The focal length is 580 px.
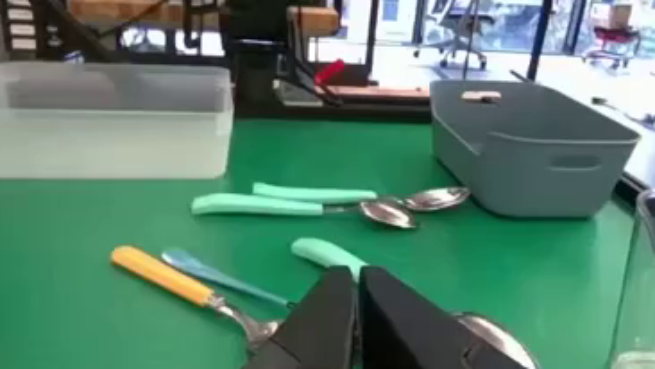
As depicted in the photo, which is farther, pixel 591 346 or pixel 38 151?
pixel 38 151

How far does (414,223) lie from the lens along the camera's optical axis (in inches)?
20.53

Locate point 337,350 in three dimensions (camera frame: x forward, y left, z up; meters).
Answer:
(0.072, -0.001, -0.020)

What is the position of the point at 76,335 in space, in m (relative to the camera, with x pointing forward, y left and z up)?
(0.353, 0.156, -0.094)

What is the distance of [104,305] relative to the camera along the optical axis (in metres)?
0.381

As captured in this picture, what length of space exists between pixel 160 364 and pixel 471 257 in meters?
0.267

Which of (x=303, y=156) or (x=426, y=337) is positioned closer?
(x=426, y=337)

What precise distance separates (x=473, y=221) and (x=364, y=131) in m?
0.253

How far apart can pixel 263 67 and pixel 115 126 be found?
0.276 meters

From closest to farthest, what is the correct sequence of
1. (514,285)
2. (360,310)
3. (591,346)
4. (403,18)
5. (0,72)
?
(360,310) < (591,346) < (514,285) < (0,72) < (403,18)

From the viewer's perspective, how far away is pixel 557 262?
48.7cm

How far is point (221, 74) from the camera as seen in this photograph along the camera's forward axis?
2.228 ft

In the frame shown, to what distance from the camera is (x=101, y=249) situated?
447 mm

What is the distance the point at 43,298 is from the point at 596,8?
445.9cm

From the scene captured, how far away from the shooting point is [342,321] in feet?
0.265

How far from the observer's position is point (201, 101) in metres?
0.686

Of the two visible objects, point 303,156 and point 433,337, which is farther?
point 303,156

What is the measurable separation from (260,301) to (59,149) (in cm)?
27.3

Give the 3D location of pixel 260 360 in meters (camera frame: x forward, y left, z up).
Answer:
(0.069, 0.008, -0.021)

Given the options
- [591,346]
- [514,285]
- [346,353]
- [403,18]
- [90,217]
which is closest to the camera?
[346,353]

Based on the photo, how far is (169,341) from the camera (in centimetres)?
35.6

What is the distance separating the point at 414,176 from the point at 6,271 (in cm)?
40.6

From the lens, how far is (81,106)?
2.201ft
